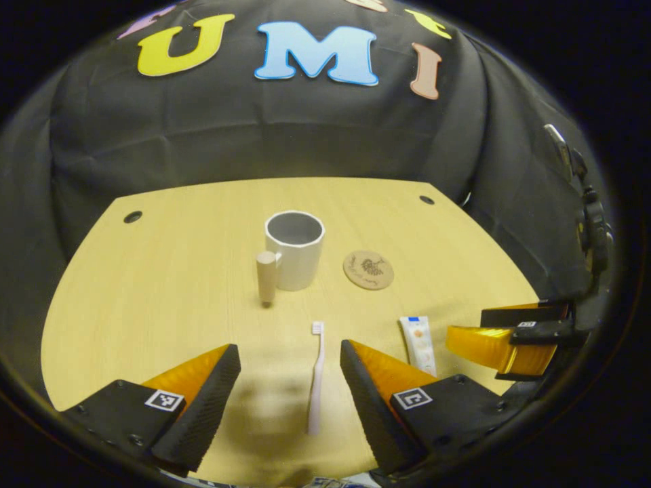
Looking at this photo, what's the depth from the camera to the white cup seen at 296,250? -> 27 cm
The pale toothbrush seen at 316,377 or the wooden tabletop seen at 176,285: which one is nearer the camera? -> The pale toothbrush
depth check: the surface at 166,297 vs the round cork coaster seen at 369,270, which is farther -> The round cork coaster seen at 369,270
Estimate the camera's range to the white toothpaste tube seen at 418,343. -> 28 cm
